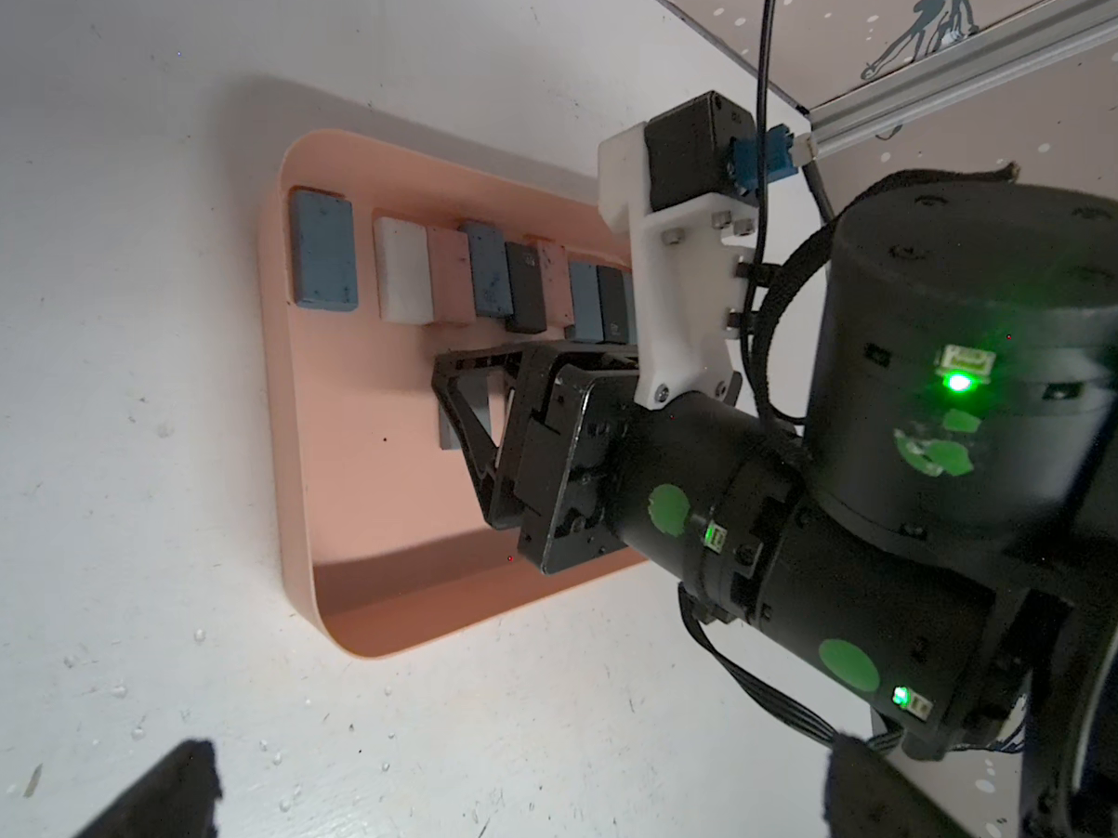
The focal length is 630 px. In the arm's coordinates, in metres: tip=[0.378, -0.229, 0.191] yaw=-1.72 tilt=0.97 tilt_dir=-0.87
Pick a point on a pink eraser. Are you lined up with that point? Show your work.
Pink eraser: at (449, 248)
Where the gripper would land, going straight down: (168, 645)
Gap right in the image ≈ 0.104 m
Gap up in the image ≈ 0.165 m
Image right, in the arm's axes = (cos(yaw), sin(yaw)) = (cos(-1.72), sin(-1.72)) = (-0.149, -0.989)
Image up, in the arm's axes = (-sin(yaw), cos(yaw)) = (0.989, -0.149)
Move = gap right × image right + gap up × image up = 0.104 × (-0.149, -0.989) + 0.165 × (0.989, -0.149) = (0.148, -0.127) m
Target = tip + move = (0.378, -0.229) + (0.148, -0.127) = (0.526, -0.356) m
Distance to move = √(0.148² + (-0.127)²) = 0.195 m
Lined up (within 0.02 m)? 0.195 ≥ 0.02, so no
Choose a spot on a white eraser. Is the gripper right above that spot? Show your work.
White eraser: at (405, 282)
Where the gripper would land, going straight down: (168, 645)
Gap right in the image ≈ 0.081 m
Gap up in the image ≈ 0.143 m
Image right, in the arm's axes = (cos(yaw), sin(yaw)) = (cos(-1.72), sin(-1.72)) = (-0.149, -0.989)
Image up, in the arm's axes = (-sin(yaw), cos(yaw)) = (0.989, -0.149)
Move = gap right × image right + gap up × image up = 0.081 × (-0.149, -0.989) + 0.143 × (0.989, -0.149) = (0.129, -0.101) m
Target = tip + move = (0.378, -0.229) + (0.129, -0.101) = (0.507, -0.330) m
Distance to move = √(0.129² + (-0.101)²) = 0.164 m
Lined up (within 0.02 m)? 0.164 ≥ 0.02, so no
